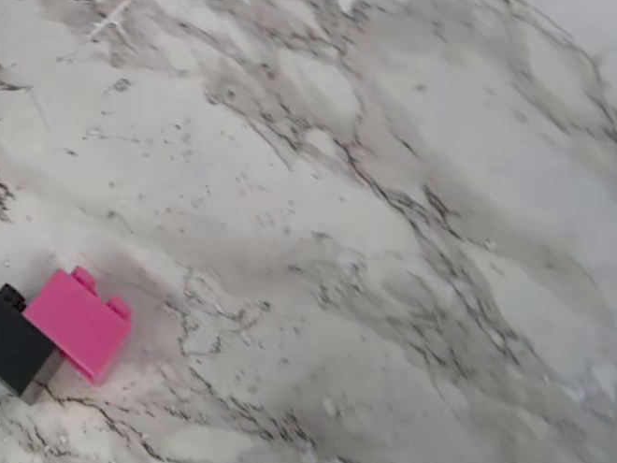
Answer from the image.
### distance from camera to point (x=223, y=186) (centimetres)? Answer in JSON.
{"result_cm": 26.2}

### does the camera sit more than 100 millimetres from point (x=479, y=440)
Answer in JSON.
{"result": true}

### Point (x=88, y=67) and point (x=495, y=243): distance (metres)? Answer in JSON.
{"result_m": 0.184}

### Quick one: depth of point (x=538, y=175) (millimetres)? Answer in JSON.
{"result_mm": 307}

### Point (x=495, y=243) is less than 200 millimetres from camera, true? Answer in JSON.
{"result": false}

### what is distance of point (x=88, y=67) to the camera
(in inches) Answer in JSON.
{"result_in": 10.2}

